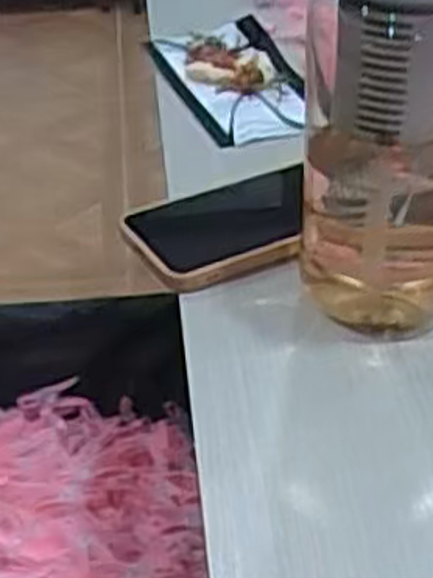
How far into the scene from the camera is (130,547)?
0.875 m

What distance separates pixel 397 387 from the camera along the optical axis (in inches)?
17.53

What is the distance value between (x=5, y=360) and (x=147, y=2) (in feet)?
6.070

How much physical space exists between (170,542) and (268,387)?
0.491 m

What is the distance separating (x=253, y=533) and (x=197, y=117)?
0.348 meters

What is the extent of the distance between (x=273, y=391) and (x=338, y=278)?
73mm

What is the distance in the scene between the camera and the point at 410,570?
36.5cm

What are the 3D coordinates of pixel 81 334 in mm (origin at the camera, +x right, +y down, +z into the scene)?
(-148, 52, 1103)

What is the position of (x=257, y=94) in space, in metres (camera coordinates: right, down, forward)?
(0.029, -0.130, 0.683)

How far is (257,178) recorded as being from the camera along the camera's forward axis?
1.911 ft

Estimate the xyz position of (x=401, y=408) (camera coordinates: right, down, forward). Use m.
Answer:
(0.084, 0.054, 0.434)

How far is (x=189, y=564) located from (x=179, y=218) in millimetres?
401

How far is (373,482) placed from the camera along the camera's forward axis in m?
0.404

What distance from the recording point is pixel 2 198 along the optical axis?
6.617 ft

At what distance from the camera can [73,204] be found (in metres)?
1.997

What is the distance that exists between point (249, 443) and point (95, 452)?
637 mm

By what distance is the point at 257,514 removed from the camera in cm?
39.6

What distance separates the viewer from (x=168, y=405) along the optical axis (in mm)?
1146
